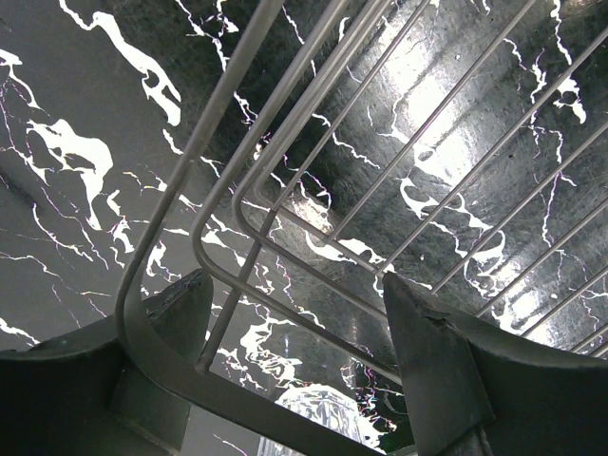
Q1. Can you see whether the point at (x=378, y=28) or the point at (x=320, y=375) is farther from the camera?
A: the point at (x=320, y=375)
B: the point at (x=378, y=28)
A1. A

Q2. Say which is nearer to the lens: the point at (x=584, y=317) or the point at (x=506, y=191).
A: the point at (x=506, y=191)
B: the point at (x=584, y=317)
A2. A

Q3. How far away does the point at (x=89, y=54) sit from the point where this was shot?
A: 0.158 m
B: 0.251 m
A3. A

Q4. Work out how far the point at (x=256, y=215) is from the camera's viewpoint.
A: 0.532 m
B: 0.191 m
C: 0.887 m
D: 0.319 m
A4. B

